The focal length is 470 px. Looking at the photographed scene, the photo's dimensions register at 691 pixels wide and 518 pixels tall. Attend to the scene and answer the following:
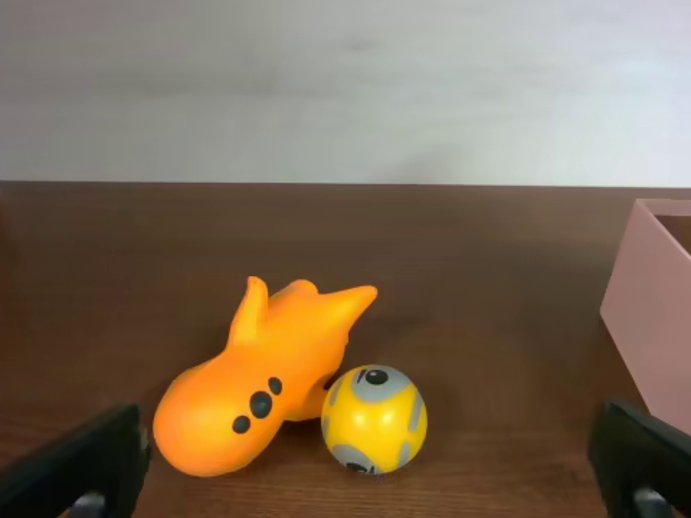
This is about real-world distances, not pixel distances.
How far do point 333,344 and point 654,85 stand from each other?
49.9 cm

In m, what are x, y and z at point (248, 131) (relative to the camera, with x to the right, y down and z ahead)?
(-0.122, -0.161, 0.597)

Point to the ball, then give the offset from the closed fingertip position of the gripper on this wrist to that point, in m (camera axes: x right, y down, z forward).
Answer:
(372, 417), offset (0.009, 0.048, 0.144)

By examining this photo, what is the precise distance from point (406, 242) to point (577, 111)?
276 millimetres

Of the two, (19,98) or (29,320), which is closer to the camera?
(29,320)

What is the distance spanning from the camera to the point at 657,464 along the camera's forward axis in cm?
7.1

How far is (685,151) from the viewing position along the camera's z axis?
55.7 cm

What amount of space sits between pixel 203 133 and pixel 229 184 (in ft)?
0.24

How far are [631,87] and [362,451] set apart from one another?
20.73 inches

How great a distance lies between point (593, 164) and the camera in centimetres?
57.7

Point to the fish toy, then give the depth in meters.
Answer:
[264,382], 0.254 meters

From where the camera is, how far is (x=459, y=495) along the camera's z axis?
248 mm

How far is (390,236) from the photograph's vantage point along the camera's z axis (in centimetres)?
49.4

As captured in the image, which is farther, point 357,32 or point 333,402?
point 357,32

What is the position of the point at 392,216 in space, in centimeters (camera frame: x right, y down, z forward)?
(5.4, -4.8, 53.3)

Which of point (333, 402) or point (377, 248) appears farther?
point (377, 248)

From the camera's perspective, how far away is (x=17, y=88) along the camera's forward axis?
596 millimetres

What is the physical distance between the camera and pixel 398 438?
0.24 m

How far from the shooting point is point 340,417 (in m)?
0.24
